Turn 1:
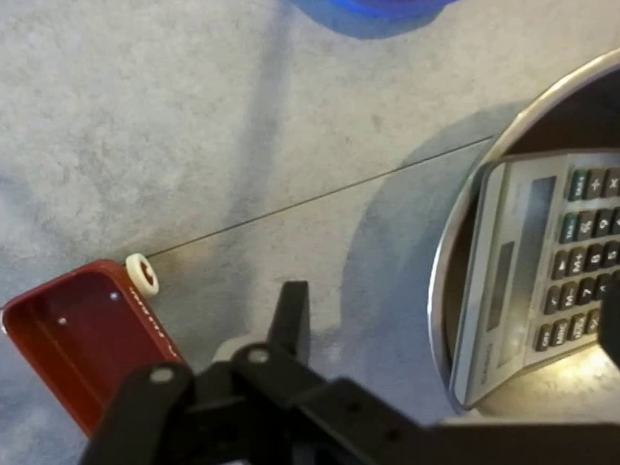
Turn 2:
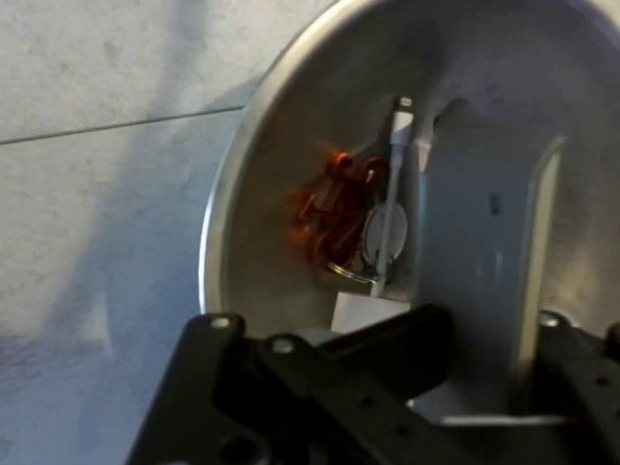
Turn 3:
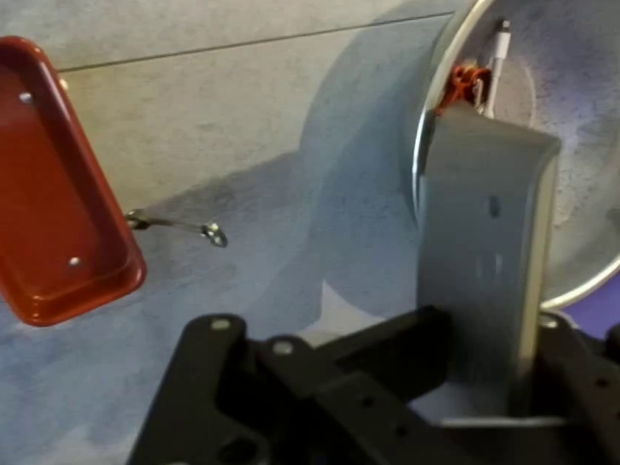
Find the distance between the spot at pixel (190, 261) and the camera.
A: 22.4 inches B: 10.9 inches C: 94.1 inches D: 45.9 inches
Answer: B
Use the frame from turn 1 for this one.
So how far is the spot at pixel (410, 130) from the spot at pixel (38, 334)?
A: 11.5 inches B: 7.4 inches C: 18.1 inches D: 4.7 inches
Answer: B
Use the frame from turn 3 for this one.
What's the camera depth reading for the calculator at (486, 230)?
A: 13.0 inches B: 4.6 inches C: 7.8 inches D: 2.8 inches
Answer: B
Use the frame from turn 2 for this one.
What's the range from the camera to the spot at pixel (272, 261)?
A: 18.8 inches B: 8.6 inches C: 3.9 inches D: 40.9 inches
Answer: B
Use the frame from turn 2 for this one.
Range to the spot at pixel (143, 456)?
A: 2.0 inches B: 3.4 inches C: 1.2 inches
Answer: B
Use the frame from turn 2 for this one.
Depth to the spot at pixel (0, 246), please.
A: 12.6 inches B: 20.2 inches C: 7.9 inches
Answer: C
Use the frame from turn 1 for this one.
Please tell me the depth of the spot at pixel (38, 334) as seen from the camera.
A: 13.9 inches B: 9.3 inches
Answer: B
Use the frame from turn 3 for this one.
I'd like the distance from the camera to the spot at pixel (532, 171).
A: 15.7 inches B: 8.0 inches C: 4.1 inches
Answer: C
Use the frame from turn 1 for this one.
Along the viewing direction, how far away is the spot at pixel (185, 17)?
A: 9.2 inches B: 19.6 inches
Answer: A
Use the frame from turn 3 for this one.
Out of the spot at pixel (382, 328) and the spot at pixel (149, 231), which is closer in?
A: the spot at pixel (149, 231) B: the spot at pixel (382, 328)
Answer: B
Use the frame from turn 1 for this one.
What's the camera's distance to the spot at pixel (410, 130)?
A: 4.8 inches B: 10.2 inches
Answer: B
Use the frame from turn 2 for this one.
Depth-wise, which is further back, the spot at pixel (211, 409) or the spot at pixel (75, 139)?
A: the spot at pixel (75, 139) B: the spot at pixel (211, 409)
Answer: A
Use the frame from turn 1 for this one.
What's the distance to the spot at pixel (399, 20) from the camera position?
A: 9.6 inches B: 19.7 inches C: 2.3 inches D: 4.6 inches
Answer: A
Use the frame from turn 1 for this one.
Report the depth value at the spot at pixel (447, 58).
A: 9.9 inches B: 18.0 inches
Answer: A
